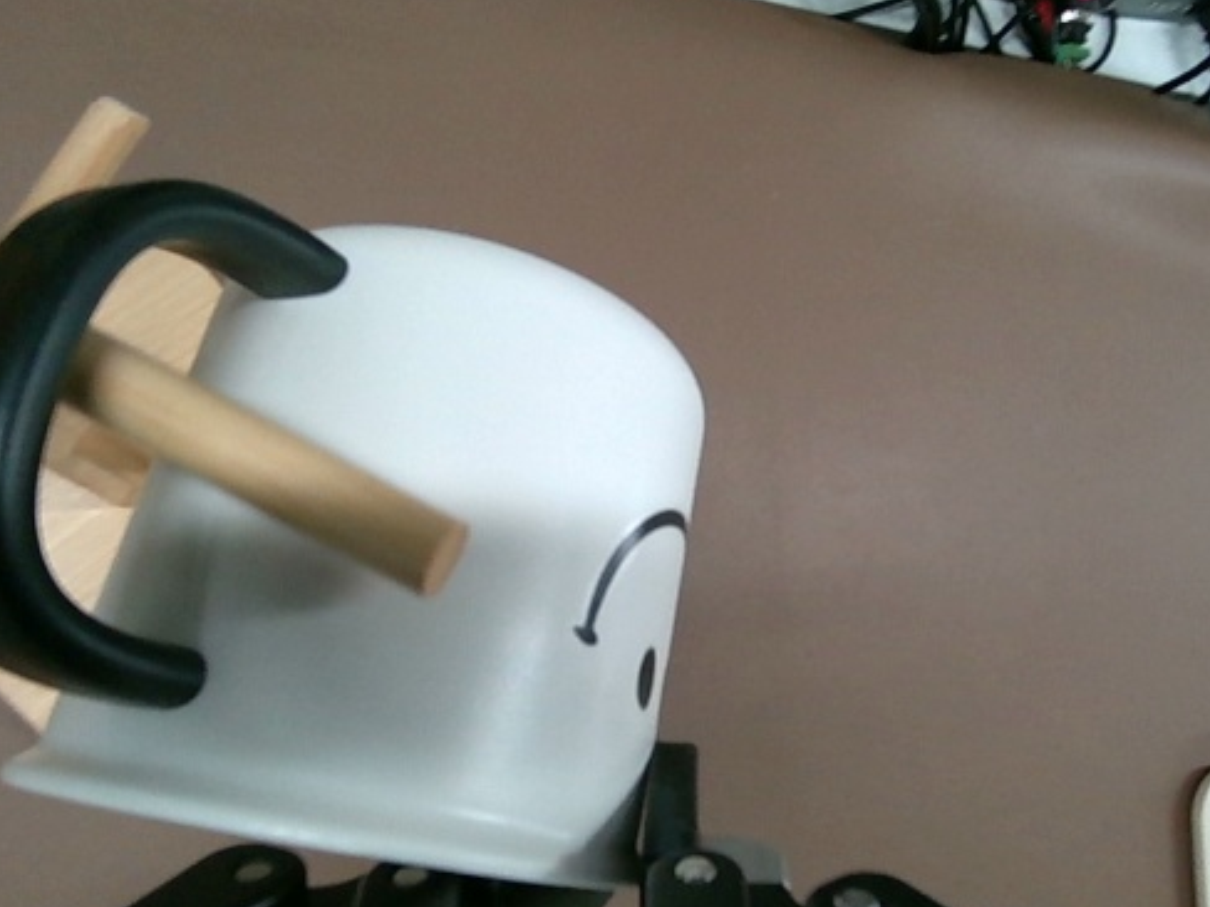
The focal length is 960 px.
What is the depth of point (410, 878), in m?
0.115
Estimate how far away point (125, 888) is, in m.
0.374
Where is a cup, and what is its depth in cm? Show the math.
Pixel: (467, 729)
Endpoints: (316, 849), (417, 230)
Size in pixels = √((417 − 316)² + (849 − 230)²) = 627 px
Physical size ≈ 7.8 cm
Depth = focal length × physical size / size in pixels = 960 × 7.8 / 627 = 11.9 cm
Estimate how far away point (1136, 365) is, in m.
0.623
